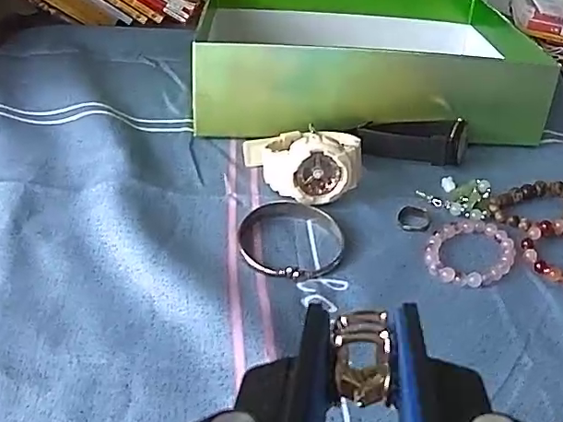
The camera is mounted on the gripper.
Would pulling the black watch located at x=437, y=142 toward the cream watch located at x=309, y=167 mean dragging it to the left in the image?
[1] yes [2] no
1
To tow the black watch located at x=437, y=142 toward the nearer side edge of the picture, do you pull it right?
[1] yes [2] no
1
